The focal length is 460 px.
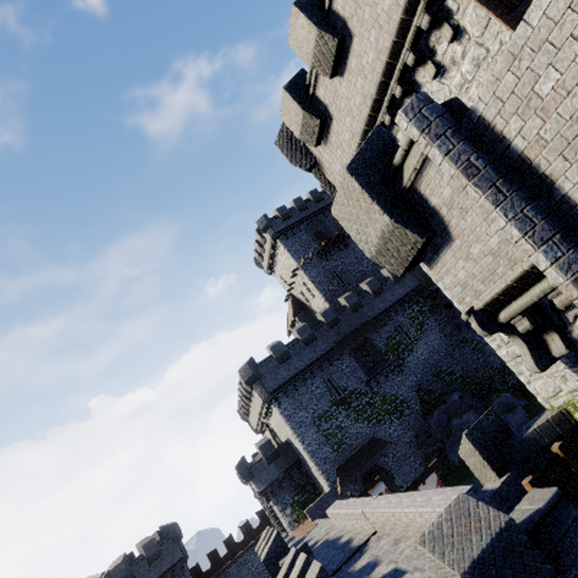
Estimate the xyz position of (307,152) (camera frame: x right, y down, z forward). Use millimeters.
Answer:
(743, -5005, 16245)

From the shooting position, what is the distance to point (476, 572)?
773 cm

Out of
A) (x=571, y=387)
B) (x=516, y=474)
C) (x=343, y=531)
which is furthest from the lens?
(x=343, y=531)

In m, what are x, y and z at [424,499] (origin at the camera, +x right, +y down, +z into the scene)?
(4.51, 6.73, 15.55)

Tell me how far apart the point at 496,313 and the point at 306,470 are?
139 feet

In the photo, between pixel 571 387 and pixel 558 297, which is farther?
pixel 571 387

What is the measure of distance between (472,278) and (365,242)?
1.99 meters

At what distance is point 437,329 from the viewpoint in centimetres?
4762

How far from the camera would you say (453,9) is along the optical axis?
8.79 meters

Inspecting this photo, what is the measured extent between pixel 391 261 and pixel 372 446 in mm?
37567

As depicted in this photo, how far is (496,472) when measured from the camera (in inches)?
532

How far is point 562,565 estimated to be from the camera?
833 centimetres

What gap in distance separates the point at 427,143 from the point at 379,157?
156 cm

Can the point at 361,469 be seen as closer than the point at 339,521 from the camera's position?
No

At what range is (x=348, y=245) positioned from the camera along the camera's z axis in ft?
187

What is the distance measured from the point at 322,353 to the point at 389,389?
24.0 ft

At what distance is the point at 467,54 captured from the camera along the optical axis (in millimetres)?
9084

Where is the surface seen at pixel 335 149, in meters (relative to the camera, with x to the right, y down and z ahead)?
(1.58, -4.67, 14.77)

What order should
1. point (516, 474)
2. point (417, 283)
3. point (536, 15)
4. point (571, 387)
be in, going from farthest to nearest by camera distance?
point (417, 283)
point (516, 474)
point (571, 387)
point (536, 15)

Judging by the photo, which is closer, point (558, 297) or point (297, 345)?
point (558, 297)

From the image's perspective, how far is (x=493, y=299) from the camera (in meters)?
6.75

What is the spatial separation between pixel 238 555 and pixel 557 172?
181ft

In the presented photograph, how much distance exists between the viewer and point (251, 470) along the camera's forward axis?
46997 mm
